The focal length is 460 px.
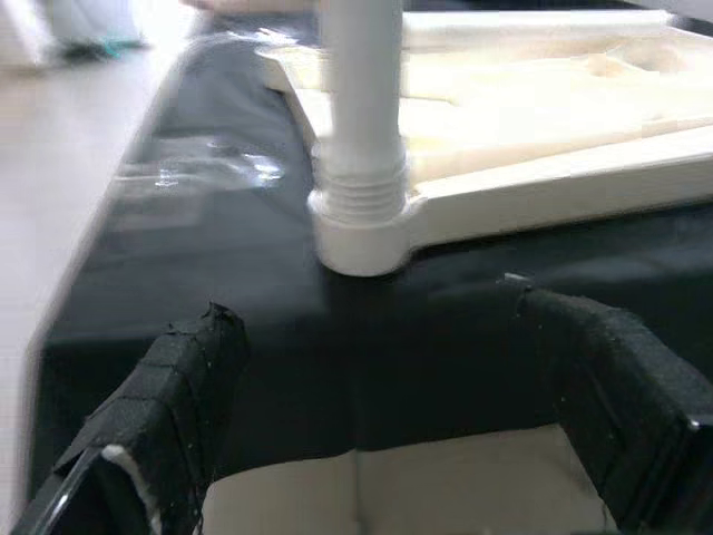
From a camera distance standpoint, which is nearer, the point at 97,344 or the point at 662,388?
the point at 662,388

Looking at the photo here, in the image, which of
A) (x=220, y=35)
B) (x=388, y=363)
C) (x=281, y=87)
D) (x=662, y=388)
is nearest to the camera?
(x=662, y=388)

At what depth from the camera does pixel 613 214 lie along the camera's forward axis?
0.270 metres

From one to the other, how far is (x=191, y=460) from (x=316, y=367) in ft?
0.525

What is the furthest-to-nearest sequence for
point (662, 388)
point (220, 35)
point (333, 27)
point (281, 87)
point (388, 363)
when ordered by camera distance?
1. point (220, 35)
2. point (281, 87)
3. point (388, 363)
4. point (333, 27)
5. point (662, 388)

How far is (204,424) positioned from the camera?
79 mm

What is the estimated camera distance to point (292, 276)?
0.826 feet

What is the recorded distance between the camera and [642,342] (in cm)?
7.2

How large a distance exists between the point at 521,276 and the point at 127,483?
0.215 metres

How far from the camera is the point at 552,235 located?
0.262 metres

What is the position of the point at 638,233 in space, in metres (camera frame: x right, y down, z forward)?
(0.161, -0.020, 0.260)

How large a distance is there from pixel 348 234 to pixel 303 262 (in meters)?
0.043

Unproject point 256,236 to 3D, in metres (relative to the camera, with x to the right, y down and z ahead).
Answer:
(-0.064, -0.020, 0.282)

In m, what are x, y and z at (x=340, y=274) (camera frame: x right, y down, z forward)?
(-0.011, 0.004, 0.253)

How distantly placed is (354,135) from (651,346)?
0.550 feet

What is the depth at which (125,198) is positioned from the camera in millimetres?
321

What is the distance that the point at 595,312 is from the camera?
0.267 feet

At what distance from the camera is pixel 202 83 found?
1.629 feet

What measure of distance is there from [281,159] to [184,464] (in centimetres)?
31.1

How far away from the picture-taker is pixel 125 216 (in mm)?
304

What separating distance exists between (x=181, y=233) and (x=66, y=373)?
4.12 inches

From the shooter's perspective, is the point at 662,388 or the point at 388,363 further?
the point at 388,363

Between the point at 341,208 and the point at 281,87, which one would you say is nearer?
the point at 341,208
